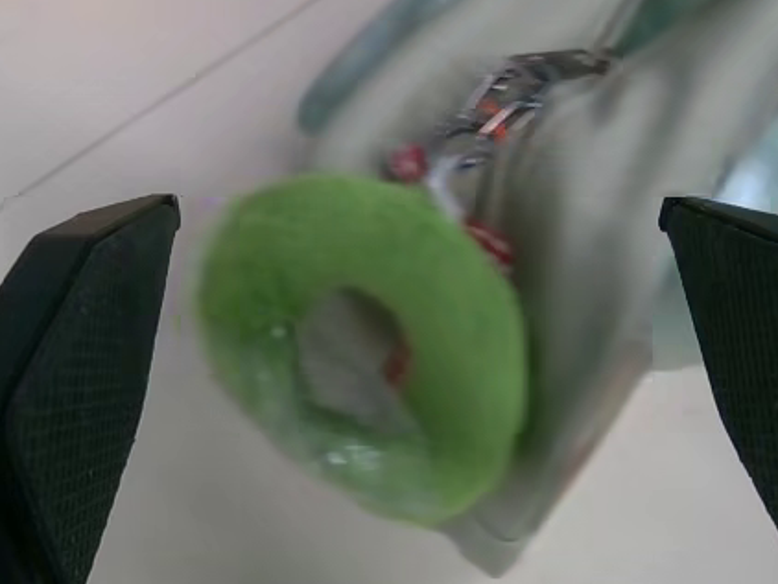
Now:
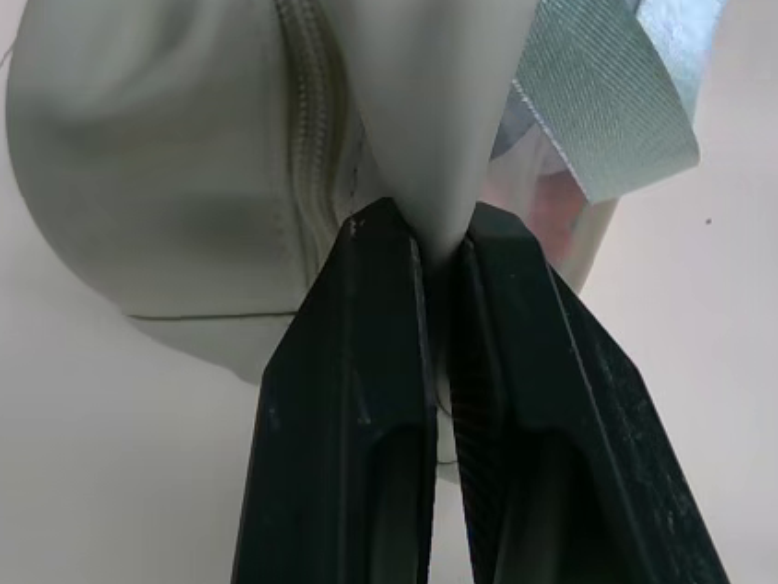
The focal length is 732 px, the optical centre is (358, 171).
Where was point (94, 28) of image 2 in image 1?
[391, 120]
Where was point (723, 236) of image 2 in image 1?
[704, 430]
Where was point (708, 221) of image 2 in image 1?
[695, 414]
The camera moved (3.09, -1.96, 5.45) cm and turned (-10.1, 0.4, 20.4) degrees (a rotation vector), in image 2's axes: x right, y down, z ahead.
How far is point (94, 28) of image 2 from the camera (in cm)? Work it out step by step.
Same point in image 1: (391, 120)
Lens distortion: small
With the camera's turn undone = (391, 120) rotated by (10.1, -0.4, -20.4) degrees = (343, -18)
Shift in x = 343 - 94 = 249 px
Pixels from centre = 343 - 358 = -15 px
Depth = (focal length · move right - pixels from centre · move ahead) / shift = (732 · 3.09 - (-15) · 5.45) / 249 = (2261.88 - (-81.75)) / 249 = 2343.63 / 249 = 9.4 cm
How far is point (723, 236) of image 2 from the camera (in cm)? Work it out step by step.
Same point in image 1: (704, 430)
Lens distortion: small
With the camera's turn undone = (704, 430) rotated by (10.1, -0.4, -20.4) degrees = (732, 165)
Shift in y = 165 - 236 = -71 px
Pixels from centre = 165 - 171 = -6 px
Depth = (focal length · move down - pixels from centre · move ahead) / shift = (732 · (-1.96) - (-6) · 5.45) / (-71) = (-1434.72 - (-32.7)) / (-71) = -1402.02 / (-71) = 19.7 cm
